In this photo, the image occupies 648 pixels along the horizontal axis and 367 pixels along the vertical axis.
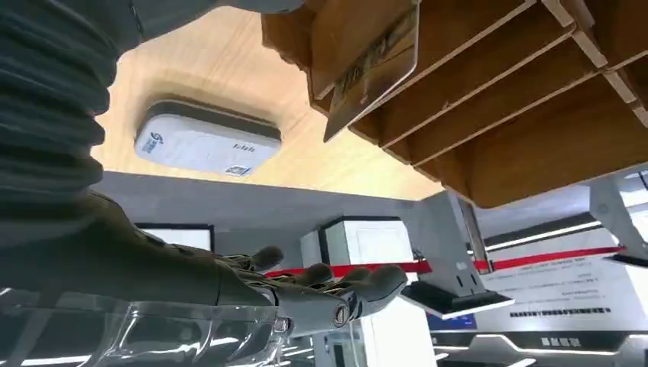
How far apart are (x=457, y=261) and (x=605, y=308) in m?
5.30

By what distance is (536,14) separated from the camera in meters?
0.13

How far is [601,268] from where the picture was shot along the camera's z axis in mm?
5023

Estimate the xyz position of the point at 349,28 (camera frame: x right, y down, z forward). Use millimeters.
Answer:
(12, -76, 159)

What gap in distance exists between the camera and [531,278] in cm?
585.1

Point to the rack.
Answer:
[489, 115]

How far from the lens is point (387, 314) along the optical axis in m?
3.39

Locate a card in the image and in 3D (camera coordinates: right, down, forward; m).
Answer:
[372, 68], at (0.020, -0.049, 0.137)

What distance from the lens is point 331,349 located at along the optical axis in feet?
11.82

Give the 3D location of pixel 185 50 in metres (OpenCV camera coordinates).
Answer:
(-0.102, -0.100, 0.243)

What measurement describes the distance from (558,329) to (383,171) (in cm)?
668.0

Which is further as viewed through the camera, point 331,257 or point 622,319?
point 622,319

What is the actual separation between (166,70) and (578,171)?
0.28 meters

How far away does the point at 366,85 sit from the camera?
13.4 cm

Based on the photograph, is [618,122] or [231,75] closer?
[618,122]

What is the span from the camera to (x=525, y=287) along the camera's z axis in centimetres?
594.0

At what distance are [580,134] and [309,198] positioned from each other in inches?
110.88

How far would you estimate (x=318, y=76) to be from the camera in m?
0.18

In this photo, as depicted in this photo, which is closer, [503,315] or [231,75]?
[231,75]
